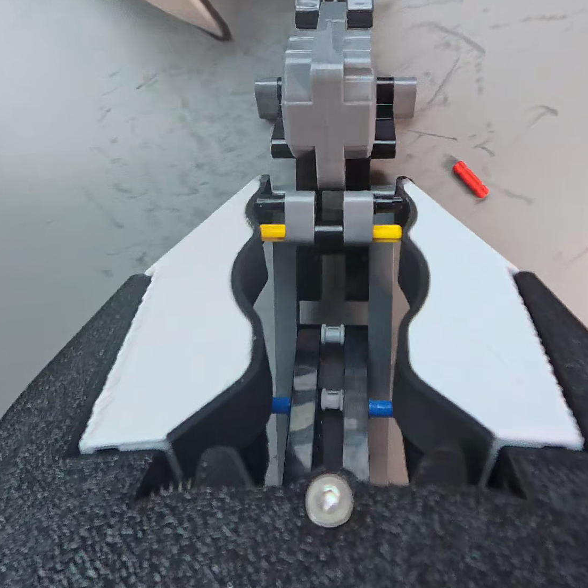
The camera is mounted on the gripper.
From the camera, how far is the point at [531, 243]? In cm, please. Round it. Don't use digits. -> Fifteen centimetres.
how much deeper in the frame is the point at [332, 379] than the point at [235, 377]
In cm, please. Round it. Don't use digits. -> Six centimetres.
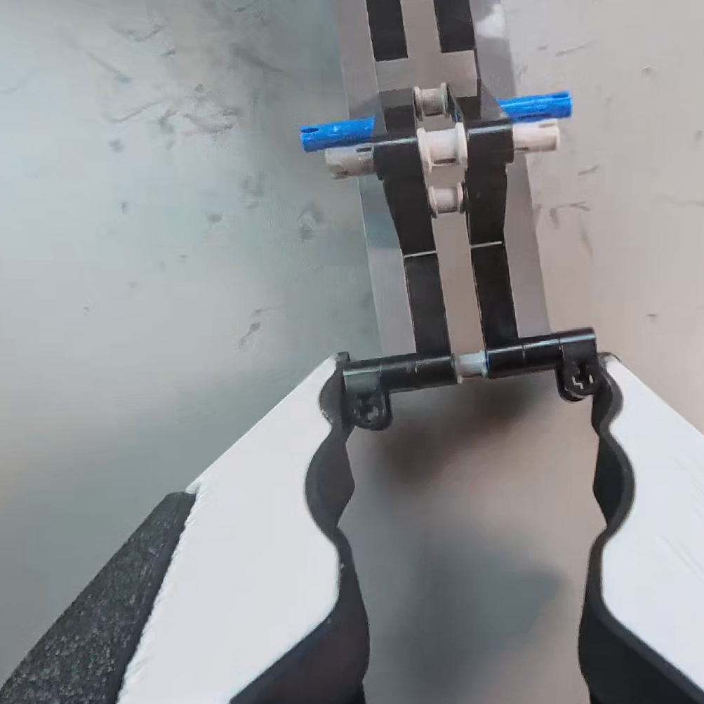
From the camera, how far is the point at [276, 493]? In cm, please. Round it. Don't use digits. -> Nine centimetres.
how much deeper in the frame is the point at [501, 443] than the point at [287, 699]
In cm, please. Round it. Don't use digits. -> Eight centimetres.
